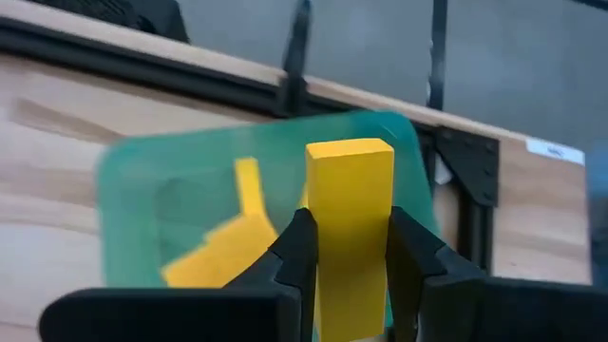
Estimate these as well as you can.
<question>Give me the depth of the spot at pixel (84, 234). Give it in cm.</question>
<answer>About 20.7 centimeters.</answer>
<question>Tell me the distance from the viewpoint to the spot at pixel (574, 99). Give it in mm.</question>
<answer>Somewhere near 1480 millimeters.</answer>
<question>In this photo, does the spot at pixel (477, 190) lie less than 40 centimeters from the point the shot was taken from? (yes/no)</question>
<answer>yes</answer>
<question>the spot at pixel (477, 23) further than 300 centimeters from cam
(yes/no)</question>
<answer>no</answer>
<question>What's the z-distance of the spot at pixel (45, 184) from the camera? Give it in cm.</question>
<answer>Approximately 20.9 centimeters.</answer>
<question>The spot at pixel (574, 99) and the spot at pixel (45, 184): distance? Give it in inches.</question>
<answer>It's about 78.1 inches.</answer>
